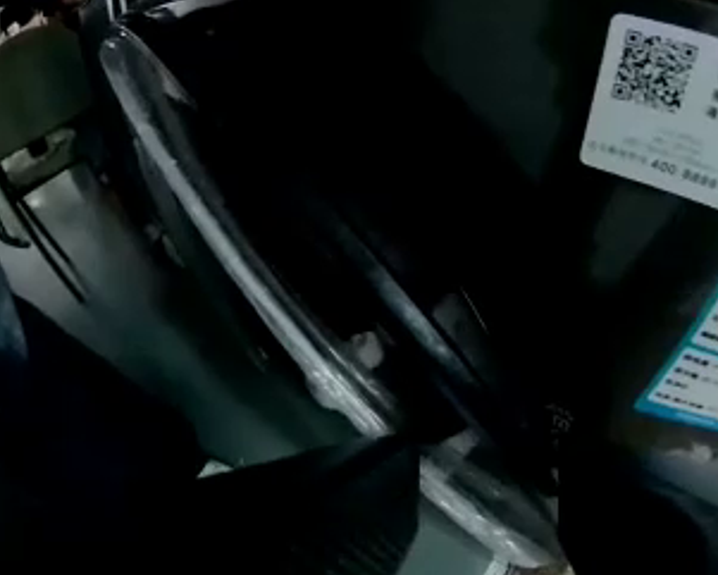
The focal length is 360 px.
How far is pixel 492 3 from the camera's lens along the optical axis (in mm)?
60

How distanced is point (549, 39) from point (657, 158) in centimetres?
3.4

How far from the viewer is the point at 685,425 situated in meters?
0.09

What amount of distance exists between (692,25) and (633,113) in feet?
0.07

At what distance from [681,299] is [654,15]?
68 millimetres

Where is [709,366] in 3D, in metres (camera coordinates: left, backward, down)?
(-0.096, -0.068, 0.026)

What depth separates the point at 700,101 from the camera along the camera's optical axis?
40mm

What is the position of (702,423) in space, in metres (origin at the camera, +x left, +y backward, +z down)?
(-0.111, -0.081, 0.051)

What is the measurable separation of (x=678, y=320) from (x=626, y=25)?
75 millimetres

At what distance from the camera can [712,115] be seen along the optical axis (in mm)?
40

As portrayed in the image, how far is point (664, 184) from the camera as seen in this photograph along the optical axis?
5.4 cm

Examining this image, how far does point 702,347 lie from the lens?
67 mm

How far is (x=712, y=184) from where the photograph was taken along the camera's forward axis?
0.05 m

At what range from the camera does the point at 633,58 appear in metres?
0.05

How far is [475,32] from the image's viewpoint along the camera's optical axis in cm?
6.7

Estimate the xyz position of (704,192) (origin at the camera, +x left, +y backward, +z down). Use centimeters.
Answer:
(-6.8, -4.8, -1.9)
